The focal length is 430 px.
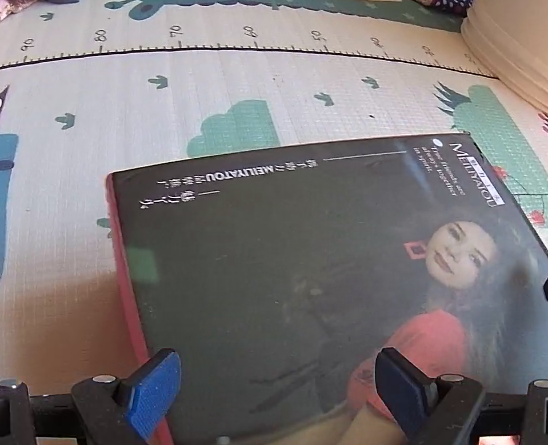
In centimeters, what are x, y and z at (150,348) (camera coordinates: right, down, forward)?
(-5.6, 5.6, 18.2)

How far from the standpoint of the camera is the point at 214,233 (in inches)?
8.86

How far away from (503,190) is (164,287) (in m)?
0.26

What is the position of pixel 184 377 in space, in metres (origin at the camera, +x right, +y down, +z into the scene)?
(-0.040, 0.068, 0.179)

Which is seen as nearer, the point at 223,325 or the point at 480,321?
the point at 223,325

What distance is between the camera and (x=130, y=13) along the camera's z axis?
1.765ft

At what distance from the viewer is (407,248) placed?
0.807 feet

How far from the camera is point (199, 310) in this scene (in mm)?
198

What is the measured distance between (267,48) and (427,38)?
12.89 inches

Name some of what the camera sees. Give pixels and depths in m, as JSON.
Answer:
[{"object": "dark glossy magazine", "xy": [282, 262], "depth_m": 0.223}, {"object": "patterned play mat", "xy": [224, 102], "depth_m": 0.458}]

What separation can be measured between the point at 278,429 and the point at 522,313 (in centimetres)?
17.4

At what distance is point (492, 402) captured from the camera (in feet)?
0.28

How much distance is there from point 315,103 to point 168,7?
0.916 ft

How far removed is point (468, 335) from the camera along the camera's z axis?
221 mm

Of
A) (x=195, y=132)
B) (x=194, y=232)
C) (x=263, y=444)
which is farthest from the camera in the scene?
(x=195, y=132)

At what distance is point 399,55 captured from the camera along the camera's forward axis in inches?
24.04

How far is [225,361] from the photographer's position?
18.7cm

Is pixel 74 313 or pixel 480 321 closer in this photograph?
pixel 480 321
